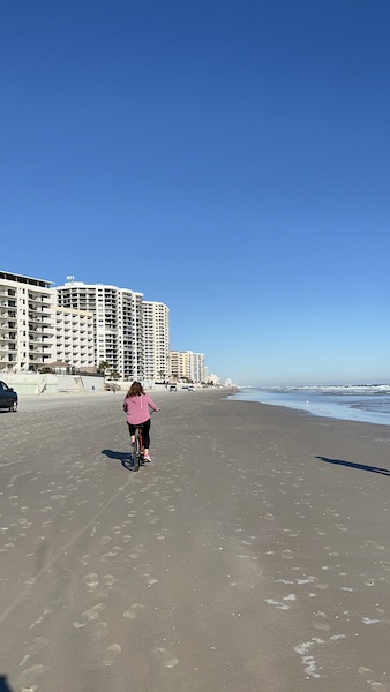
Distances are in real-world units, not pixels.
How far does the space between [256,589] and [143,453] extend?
716 centimetres

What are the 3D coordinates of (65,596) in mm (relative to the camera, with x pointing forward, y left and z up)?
(4309, 1056, -2041)

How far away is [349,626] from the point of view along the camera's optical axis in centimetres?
371

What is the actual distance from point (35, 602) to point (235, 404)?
45.0 metres

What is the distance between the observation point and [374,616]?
12.7ft

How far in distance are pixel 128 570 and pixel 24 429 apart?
16.9 meters

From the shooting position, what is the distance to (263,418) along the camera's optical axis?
1101 inches

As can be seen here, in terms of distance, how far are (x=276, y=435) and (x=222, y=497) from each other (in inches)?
412

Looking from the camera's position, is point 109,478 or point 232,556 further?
point 109,478

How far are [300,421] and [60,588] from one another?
69.7 ft

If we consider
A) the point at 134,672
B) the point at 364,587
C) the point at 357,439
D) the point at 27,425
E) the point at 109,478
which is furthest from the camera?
the point at 27,425

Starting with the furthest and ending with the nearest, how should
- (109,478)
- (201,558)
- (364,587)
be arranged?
(109,478) → (201,558) → (364,587)

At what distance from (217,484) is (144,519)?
2.46 meters

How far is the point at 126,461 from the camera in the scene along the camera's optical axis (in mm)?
11773

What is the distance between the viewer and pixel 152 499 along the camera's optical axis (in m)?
8.02

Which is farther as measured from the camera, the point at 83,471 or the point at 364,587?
the point at 83,471

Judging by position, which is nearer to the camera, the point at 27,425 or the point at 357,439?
the point at 357,439

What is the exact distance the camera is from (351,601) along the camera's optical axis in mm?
4148

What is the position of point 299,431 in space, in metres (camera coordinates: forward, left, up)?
(19.36, -3.82, -3.14)

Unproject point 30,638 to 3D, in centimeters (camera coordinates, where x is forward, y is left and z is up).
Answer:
(360, 112, -199)

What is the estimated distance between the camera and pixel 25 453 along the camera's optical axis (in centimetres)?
1347

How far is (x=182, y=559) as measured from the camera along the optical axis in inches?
206

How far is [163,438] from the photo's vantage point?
17.3 m
